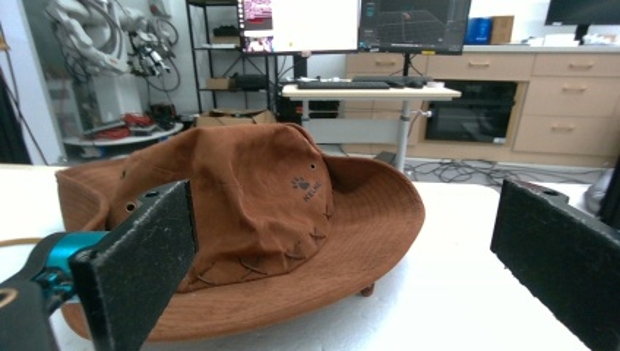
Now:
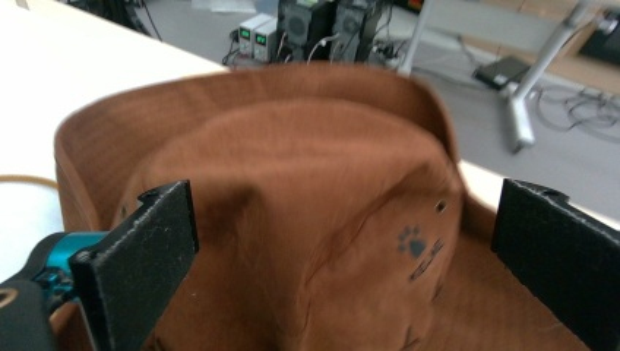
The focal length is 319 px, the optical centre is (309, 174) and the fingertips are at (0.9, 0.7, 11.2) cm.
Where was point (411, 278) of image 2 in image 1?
[306, 199]
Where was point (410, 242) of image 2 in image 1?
[299, 183]
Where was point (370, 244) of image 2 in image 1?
[276, 186]
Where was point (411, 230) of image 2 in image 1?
[298, 178]
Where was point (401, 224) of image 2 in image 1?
[291, 176]
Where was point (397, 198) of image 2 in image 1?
[282, 160]
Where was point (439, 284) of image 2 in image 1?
[328, 205]
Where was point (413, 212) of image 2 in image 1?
[296, 170]
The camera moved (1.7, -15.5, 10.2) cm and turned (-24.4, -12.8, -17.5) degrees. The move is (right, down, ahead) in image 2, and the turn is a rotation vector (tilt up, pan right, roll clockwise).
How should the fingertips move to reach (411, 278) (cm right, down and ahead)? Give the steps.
In image 1: (306, 199)
Lens distortion: small
Without the rotation = (306, 199) rotated by (24.4, 12.8, 17.5) degrees = (394, 69)
Shift in y = 69 − 278 = -209 px
Pixels from centre = 69 − 174 = -105 px
Depth = (focal length × move down − pixels from centre × move ahead) / shift = (319 × (-15.5) − (-105) × 10.2) / (-209) = (-4944.5 − (-1071)) / (-209) = -3873.5 / (-209) = 18.5 cm
Right of the camera = (x − centre x) × depth / focal length = (411 − 309) × 18.5 / 319 = 5.9 cm
Down from the camera = (y − centre y) × depth / focal length = (278 − 174) × 18.5 / 319 = 6.0 cm
From the fingertips = (right, down, depth) − fingertips = (5.9, 6.0, 18.5) − (0.9, 0.7, 11.2) = (5.0, 5.3, 7.3) cm
Between the fingers? no
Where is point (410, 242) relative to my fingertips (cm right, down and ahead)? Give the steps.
In image 1: (299, 183)
Lens distortion: small
Without the rotation = (299, 183) rotated by (24.4, 12.8, 17.5) degrees = (393, 48)
Shift in y = 48 − 242 = -194 px
Pixels from centre = 48 − 174 = -126 px
Depth = (focal length × move down − pixels from centre × move ahead) / shift = (319 × (-15.5) − (-126) × 10.2) / (-194) = (-4944.5 − (-1285.2)) / (-194) = -3659.3 / (-194) = 18.9 cm
Right of the camera = (x − centre x) × depth / focal length = (410 − 309) × 18.9 / 319 = 6.0 cm
Down from the camera = (y − centre y) × depth / focal length = (242 − 174) × 18.9 / 319 = 4.0 cm
From the fingertips = (right, down, depth) − fingertips = (6.0, 4.0, 18.9) − (0.9, 0.7, 11.2) = (5.1, 3.3, 7.7) cm
Between the fingers? no
